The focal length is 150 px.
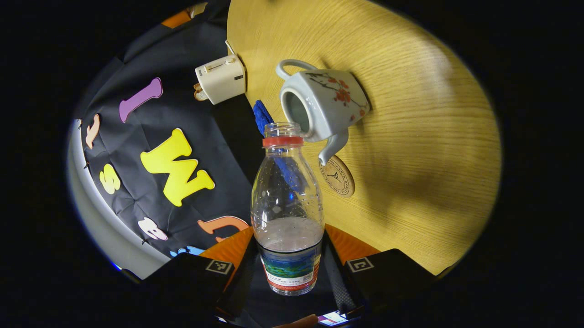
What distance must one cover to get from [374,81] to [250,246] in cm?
16.5

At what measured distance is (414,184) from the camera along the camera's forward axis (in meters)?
0.088

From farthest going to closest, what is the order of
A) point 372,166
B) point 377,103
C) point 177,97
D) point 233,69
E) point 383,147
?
point 177,97 > point 233,69 > point 372,166 > point 383,147 > point 377,103

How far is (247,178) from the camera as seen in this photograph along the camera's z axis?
58.9cm

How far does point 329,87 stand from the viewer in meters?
0.070

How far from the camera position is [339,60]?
83mm

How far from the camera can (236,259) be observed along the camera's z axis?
0.071 meters

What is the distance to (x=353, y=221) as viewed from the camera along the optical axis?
0.237 m

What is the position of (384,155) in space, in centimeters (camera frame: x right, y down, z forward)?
(8.0, -1.1, 10.8)

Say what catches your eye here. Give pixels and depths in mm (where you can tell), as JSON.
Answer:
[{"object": "round wooden coaster", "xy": [337, 176], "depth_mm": 205}, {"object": "white flowered teapot", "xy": [326, 107], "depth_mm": 70}, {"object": "clear water bottle", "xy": [286, 196]}]

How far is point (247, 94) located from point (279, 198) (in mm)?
546

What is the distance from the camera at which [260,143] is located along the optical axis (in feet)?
1.930

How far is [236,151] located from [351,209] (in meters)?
0.485

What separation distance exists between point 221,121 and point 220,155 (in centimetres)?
15.3

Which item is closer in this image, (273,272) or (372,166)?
(273,272)

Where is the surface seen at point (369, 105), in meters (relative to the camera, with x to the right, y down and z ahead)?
(0.060, -0.053, 0.092)

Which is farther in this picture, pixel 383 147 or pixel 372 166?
pixel 372 166

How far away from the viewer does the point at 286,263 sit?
81mm
